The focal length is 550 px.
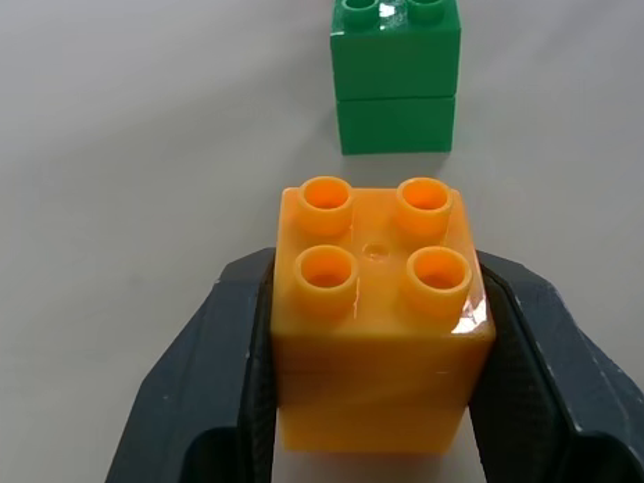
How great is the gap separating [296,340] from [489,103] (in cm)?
12.2

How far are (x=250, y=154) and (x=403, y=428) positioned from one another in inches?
4.06

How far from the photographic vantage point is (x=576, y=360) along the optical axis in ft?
0.21

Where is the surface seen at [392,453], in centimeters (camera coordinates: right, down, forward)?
(1.2, 3.5, 9.2)

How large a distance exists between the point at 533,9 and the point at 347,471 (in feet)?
0.60

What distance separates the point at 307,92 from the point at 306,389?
12.6 centimetres

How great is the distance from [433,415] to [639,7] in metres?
0.18

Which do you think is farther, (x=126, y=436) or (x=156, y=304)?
(x=156, y=304)

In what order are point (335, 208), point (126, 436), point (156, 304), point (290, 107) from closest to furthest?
point (126, 436) → point (335, 208) → point (156, 304) → point (290, 107)

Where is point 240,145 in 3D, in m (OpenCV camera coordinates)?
(-0.026, -0.030, 0.173)

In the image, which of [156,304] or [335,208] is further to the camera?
[156,304]

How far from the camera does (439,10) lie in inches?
5.26

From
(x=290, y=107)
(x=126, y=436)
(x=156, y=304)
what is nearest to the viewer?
(x=126, y=436)

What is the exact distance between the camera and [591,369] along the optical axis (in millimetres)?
64

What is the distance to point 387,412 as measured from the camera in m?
0.09

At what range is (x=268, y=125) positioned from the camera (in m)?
0.18

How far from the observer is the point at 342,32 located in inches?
5.37

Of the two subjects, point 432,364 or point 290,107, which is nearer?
point 432,364

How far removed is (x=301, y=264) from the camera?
77mm

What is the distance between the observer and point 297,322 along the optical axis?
76 millimetres

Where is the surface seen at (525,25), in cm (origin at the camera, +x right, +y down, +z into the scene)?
(7.3, -7.8, 19.4)

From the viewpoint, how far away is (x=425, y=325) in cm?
7.5
